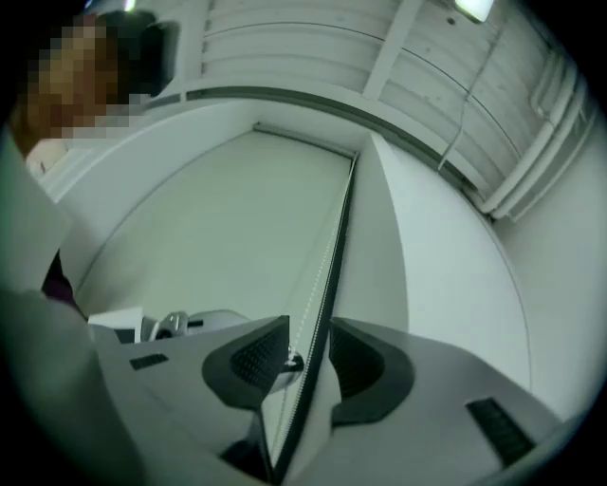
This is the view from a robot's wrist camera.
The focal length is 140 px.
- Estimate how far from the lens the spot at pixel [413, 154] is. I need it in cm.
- 85.8 cm
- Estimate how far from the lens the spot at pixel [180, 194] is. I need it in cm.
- 40.5 cm
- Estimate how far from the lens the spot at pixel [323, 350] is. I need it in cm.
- 26.8 cm
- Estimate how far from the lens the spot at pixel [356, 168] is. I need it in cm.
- 75.9 cm
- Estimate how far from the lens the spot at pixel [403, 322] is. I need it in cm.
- 12.0 cm
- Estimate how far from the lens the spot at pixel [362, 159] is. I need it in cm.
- 65.9 cm
